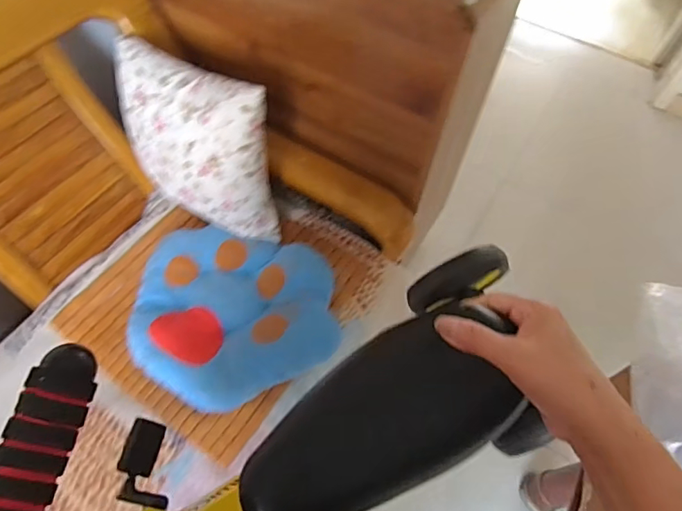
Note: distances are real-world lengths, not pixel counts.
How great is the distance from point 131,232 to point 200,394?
407 millimetres

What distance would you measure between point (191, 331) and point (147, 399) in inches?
5.66

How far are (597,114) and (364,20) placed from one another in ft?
5.42

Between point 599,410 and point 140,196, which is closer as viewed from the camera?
point 599,410

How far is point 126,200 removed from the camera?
1.08 m

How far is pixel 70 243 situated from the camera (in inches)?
40.24

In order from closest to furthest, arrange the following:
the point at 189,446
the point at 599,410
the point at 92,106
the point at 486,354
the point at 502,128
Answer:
the point at 599,410 < the point at 486,354 < the point at 189,446 < the point at 92,106 < the point at 502,128

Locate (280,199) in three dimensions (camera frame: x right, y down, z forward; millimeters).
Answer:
(-138, -132, 1114)

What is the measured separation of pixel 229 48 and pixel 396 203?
1.580 ft

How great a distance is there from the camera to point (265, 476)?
1.195ft

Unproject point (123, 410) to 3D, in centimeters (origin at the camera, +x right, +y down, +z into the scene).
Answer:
(-38.7, 27.0, 91.7)

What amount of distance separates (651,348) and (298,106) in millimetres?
759

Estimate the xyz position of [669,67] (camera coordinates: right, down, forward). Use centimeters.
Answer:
(137.7, -79.5, 203.1)

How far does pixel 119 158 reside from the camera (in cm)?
105.9

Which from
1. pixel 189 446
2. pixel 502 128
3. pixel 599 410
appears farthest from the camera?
pixel 502 128

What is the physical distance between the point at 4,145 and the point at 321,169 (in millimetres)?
603

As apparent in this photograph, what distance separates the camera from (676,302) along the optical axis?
2.659 ft

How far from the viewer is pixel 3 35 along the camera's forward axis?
85.4 cm

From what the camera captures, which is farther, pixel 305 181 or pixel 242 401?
pixel 305 181

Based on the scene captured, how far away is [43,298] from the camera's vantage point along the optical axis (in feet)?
3.24

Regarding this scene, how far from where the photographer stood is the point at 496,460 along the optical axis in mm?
1283

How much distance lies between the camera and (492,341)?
0.36m

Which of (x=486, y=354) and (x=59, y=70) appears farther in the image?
(x=59, y=70)
